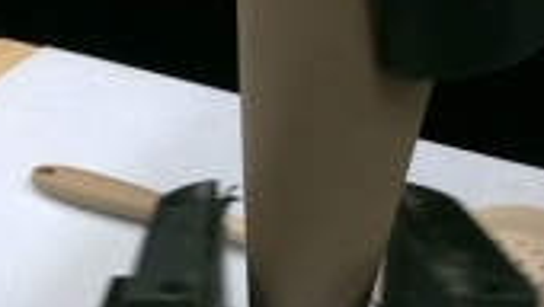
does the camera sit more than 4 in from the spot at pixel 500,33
No.
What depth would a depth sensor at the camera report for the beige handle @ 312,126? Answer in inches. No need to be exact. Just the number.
3
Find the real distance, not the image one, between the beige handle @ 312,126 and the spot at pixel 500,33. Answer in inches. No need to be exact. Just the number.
1
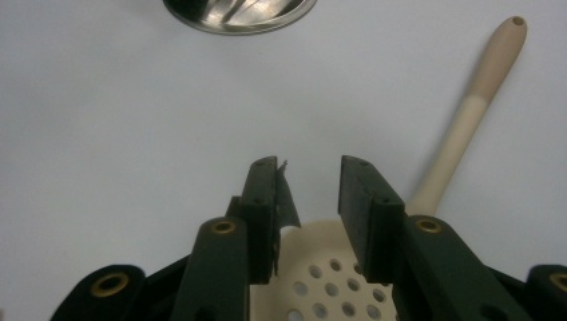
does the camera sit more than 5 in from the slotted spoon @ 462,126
Yes.
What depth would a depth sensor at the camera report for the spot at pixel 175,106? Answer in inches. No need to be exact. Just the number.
8
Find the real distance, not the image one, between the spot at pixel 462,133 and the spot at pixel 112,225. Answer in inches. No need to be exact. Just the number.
9
